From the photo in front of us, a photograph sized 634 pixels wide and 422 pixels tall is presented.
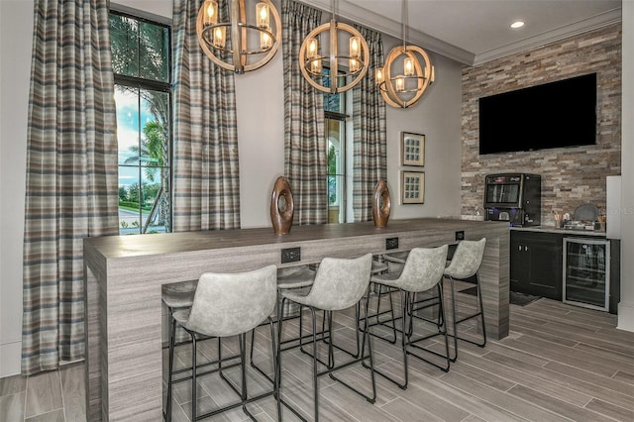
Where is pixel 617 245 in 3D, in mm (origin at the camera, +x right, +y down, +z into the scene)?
(3157, 359, 4090)

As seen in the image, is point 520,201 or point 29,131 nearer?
point 29,131

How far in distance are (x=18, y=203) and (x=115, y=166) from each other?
70 centimetres

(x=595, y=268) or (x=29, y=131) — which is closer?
(x=29, y=131)

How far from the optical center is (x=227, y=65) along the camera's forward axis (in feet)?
8.20

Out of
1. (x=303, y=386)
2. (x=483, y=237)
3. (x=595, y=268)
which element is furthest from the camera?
(x=595, y=268)

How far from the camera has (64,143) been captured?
116 inches

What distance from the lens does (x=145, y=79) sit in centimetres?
351

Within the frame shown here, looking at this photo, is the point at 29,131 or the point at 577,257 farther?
the point at 577,257

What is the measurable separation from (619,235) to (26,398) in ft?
17.4

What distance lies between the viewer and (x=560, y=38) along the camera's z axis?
198 inches

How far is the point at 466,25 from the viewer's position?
489 cm

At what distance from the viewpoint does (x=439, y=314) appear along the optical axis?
11.6ft

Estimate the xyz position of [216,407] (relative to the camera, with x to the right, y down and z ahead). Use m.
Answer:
(-0.61, 1.20, 2.37)

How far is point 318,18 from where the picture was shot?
4.39m

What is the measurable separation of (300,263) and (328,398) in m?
0.92

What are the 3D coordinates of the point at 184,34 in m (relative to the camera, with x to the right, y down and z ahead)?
(-1.17, -1.56, 3.45)

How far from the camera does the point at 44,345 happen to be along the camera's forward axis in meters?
2.87

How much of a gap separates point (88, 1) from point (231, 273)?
261 cm

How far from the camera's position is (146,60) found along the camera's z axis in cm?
353

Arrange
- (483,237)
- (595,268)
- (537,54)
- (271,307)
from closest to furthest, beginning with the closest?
(271,307) < (483,237) < (595,268) < (537,54)

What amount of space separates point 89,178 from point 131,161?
20.2 inches

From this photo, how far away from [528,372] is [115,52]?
4.20 meters
